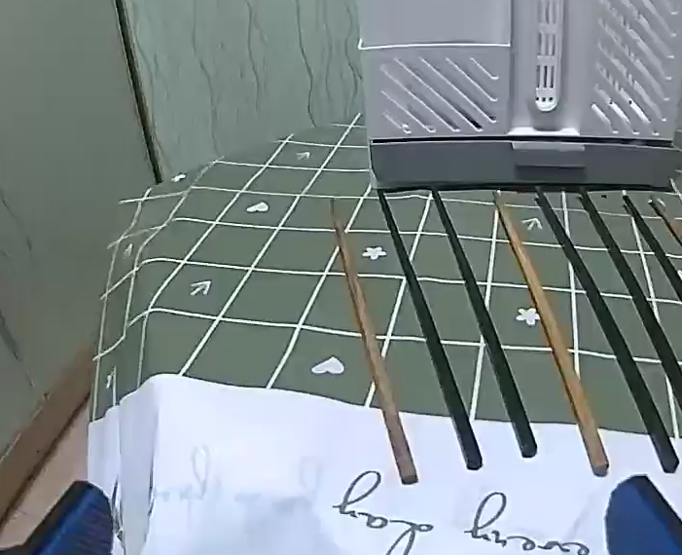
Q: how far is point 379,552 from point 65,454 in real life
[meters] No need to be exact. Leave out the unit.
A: 0.81
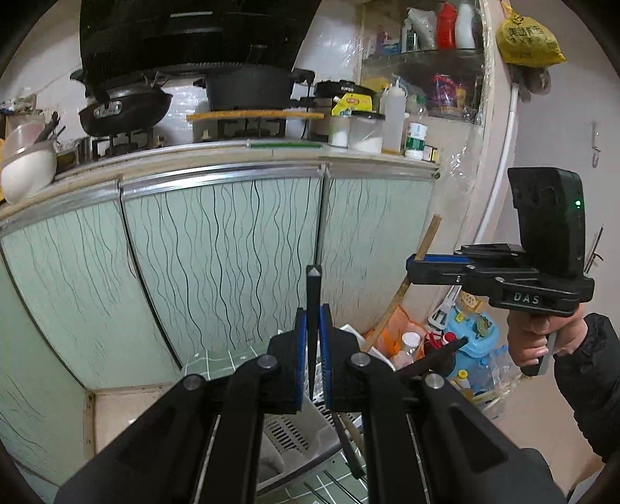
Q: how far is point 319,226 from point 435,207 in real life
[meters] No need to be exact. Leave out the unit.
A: 0.45
